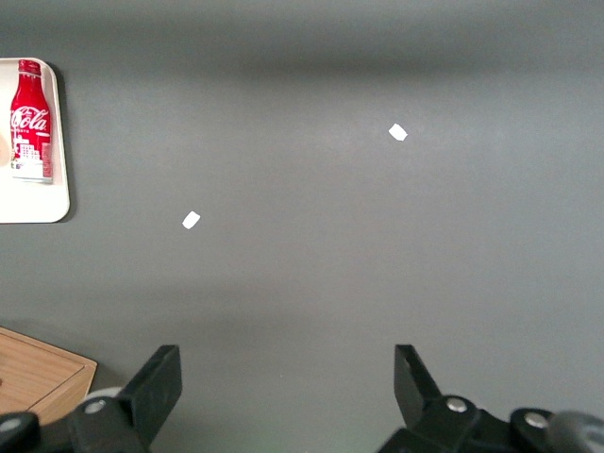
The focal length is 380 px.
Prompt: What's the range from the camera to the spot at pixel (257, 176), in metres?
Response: 0.579 m

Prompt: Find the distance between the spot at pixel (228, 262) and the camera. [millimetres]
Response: 599 mm

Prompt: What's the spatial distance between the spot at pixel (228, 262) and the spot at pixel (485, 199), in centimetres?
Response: 41.6 cm

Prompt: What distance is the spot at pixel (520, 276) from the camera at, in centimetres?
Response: 60.9 cm

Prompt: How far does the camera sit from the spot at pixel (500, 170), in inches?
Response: 22.8 in

